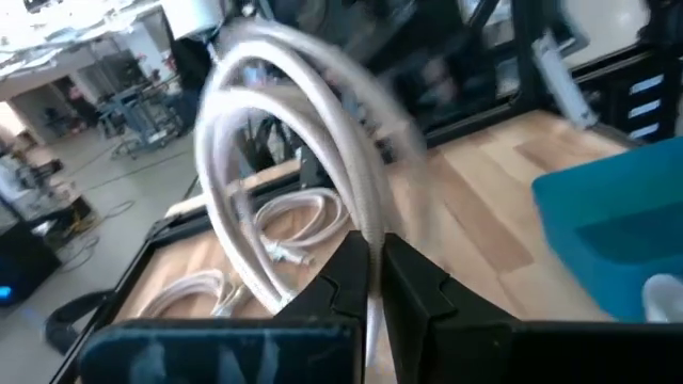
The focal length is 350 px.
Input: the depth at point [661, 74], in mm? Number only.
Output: 571
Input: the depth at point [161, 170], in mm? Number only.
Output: 4250
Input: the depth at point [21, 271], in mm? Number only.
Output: 2622
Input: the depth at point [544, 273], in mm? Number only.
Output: 320
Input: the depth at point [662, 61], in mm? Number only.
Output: 568
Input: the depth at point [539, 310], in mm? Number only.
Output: 290
